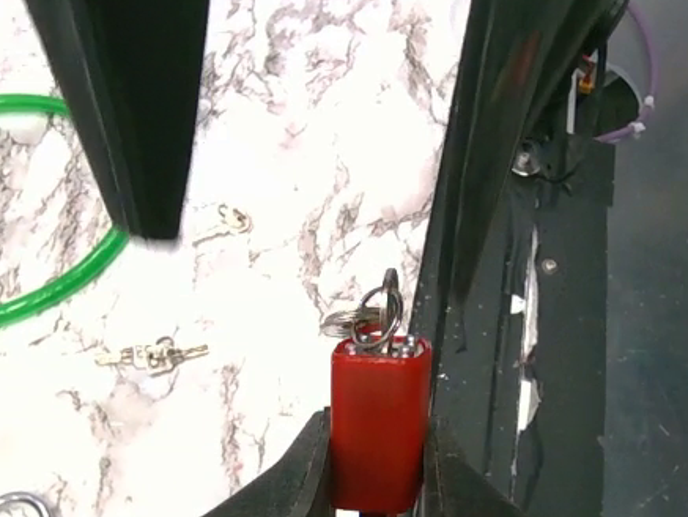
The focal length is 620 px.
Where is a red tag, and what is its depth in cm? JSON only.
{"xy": [380, 416], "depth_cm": 11.5}
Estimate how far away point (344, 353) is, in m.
0.116
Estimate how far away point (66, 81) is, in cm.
8.1
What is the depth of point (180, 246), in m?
0.449
